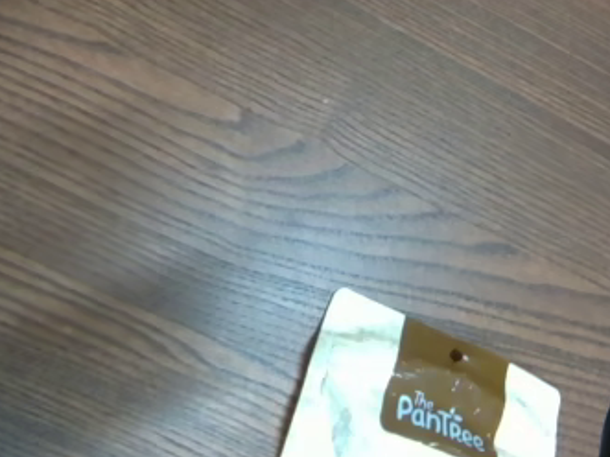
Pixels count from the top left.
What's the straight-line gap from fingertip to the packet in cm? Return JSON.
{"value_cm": 26.3}
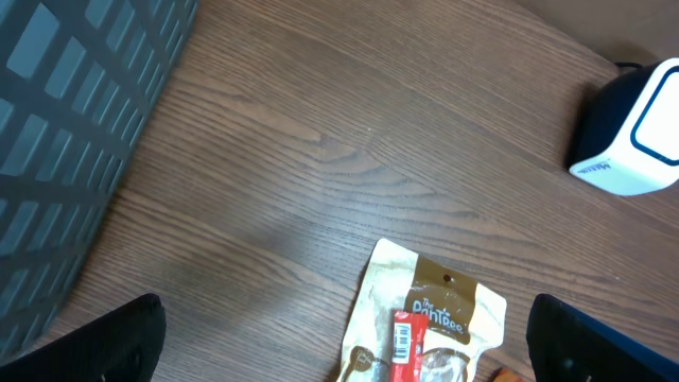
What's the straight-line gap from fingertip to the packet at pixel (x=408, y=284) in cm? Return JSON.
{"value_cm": 24.4}
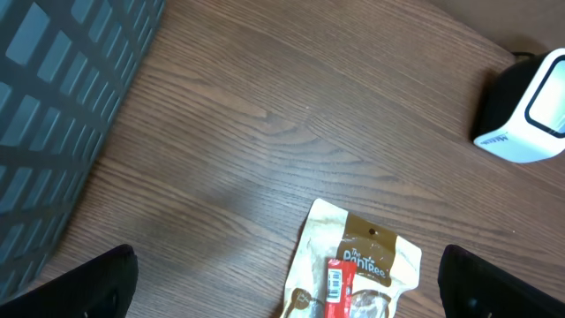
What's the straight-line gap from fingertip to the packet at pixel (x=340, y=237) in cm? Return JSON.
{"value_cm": 24.4}
